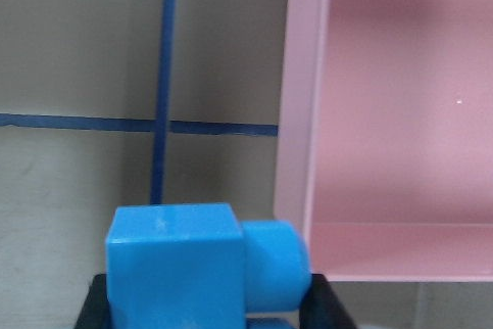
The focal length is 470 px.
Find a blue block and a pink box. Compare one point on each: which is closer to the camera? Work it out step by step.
Blue block: pixel (176, 256), depth ≈ 12.3 cm
Pink box: pixel (389, 159), depth ≈ 40.5 cm
Compare the depths: 12.3 < 40.5
Answer: blue block
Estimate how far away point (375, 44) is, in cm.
39.9
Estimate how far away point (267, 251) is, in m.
0.132
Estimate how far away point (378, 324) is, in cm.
41.9
